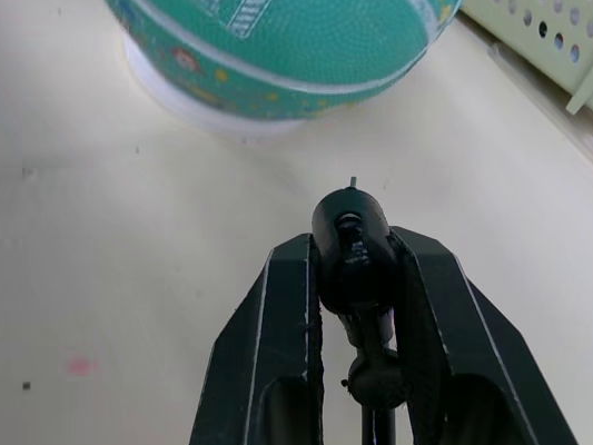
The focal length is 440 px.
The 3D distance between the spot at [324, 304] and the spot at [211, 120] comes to 160 millimetres.
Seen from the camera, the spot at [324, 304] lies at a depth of 88 millimetres.
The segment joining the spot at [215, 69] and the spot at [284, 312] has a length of 130 millimetres.
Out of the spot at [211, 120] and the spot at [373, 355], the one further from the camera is the spot at [211, 120].
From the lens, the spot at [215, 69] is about 170 millimetres away.
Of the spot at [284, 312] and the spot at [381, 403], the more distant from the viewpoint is the spot at [381, 403].
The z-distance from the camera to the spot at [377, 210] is 98 millimetres.
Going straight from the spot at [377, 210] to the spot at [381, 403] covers 42 millimetres.
